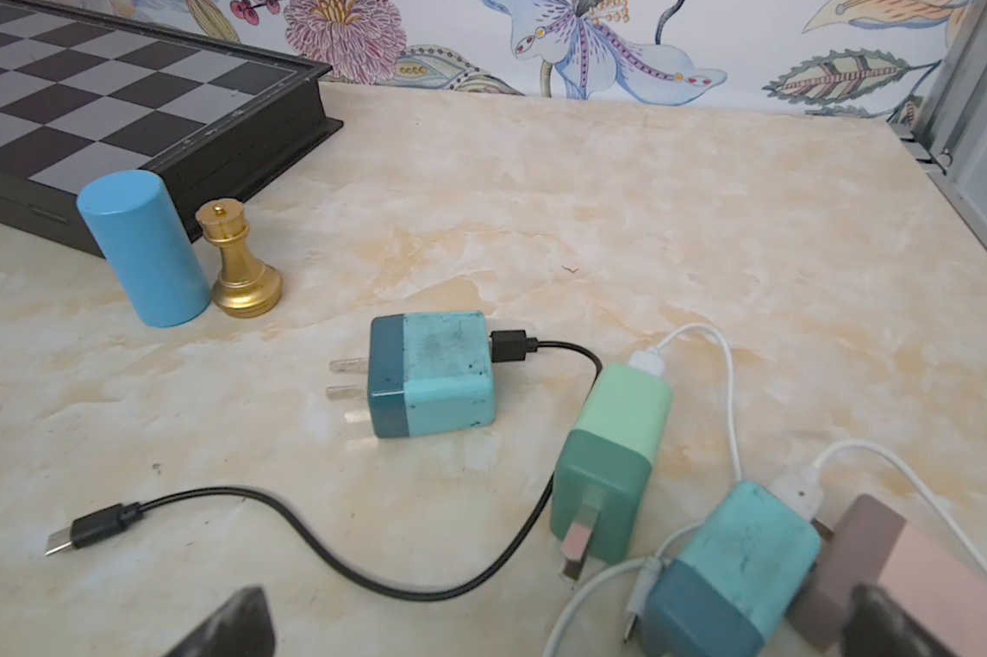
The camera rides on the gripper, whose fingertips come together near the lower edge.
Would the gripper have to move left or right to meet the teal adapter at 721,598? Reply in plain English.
The lateral correction needed for the teal adapter at 721,598 is to the right.
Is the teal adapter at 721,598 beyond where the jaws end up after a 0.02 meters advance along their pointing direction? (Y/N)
Y
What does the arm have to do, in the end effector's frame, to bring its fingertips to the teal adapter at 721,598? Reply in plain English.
Using the gripper's own axes, the move from the fingertips to the teal adapter at 721,598 is 0.040 meters to the right, 0.037 meters down and 0.035 meters forward.
